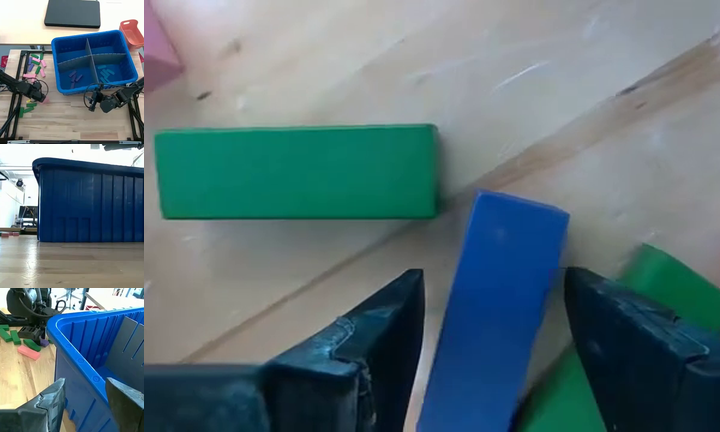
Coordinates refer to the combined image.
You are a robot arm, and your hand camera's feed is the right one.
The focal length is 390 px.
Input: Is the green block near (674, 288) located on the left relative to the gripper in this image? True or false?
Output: False
